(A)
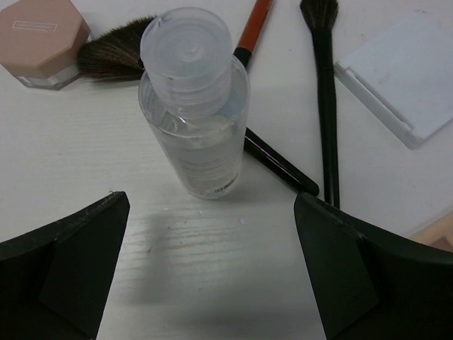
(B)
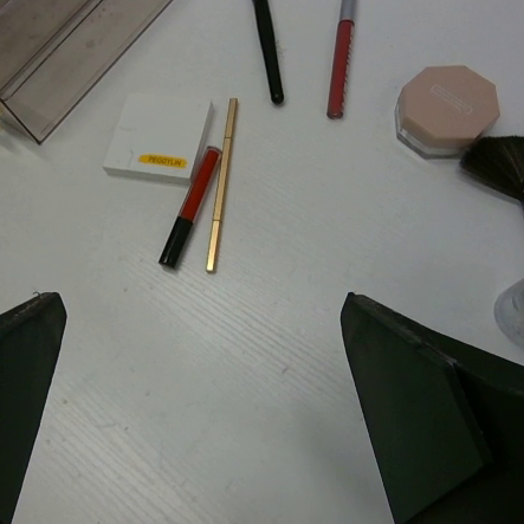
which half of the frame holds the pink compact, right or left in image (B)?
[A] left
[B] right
B
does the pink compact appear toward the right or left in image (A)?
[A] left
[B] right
A
